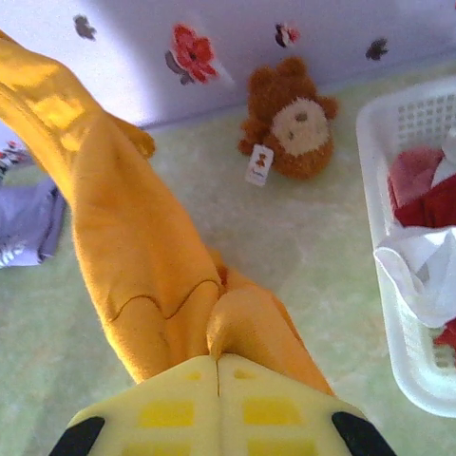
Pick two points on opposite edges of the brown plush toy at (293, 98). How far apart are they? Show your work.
Real size ~ 18.1 cm
Opposite edges: (281, 173), (300, 58)
Size in the image = sqrt((300 - 281)**2 + (173 - 58)**2) = 117 px
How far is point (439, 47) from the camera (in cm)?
56.5
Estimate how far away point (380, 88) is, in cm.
57.6
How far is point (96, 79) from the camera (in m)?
0.67
